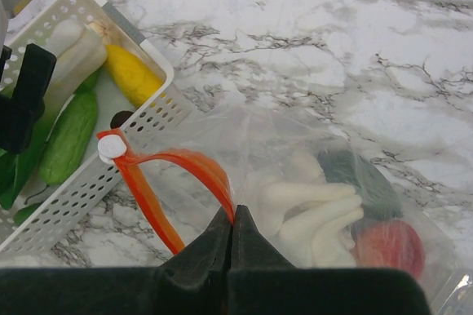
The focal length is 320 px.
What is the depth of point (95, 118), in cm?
40.5
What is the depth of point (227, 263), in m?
0.09
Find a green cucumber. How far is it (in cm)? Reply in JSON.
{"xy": [71, 134], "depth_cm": 37.7}
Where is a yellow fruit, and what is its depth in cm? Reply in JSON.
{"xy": [130, 74], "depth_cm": 38.3}
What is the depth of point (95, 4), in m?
0.39
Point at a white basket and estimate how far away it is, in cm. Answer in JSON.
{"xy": [80, 2], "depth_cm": 40.5}
